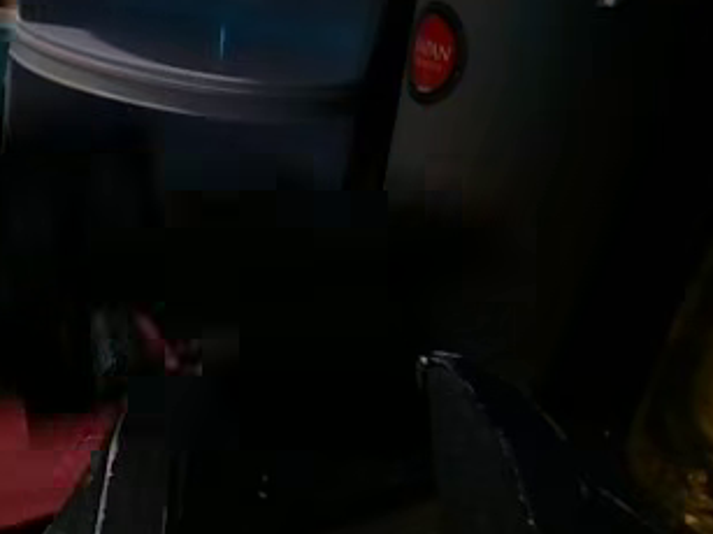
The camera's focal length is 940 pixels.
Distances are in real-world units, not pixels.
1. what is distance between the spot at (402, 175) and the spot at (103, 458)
I get 42.0 centimeters.
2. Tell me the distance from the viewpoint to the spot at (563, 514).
8.1 centimeters from the camera.
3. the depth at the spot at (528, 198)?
Somewhere near 45.9 centimeters.
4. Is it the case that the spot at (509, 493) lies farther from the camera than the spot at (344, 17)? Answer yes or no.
No.
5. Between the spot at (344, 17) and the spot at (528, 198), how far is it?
Roughly 21.6 centimeters in a straight line.
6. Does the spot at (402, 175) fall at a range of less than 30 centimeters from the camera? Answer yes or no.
No.
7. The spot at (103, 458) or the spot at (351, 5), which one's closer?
That would be the spot at (103, 458).
